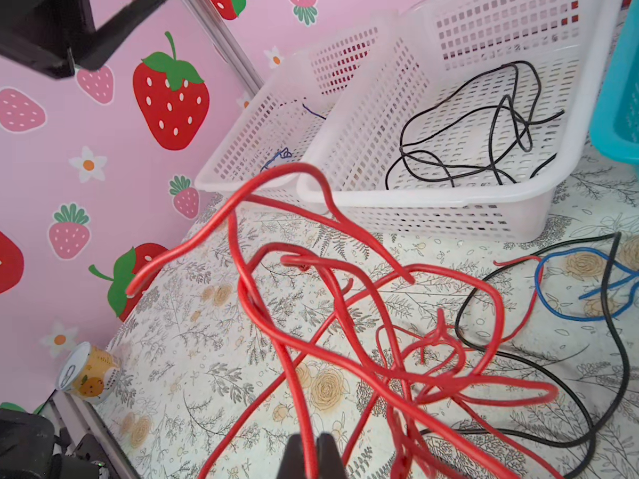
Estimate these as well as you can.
- Scanning this image right to left, as in Arabic, would you reach the small can seen at (89, 374) after or before the centre?
- after
- To centre the small can seen at (89, 374) in a zoomed-in view, which direction should the image itself be dragged, right or left?
- right
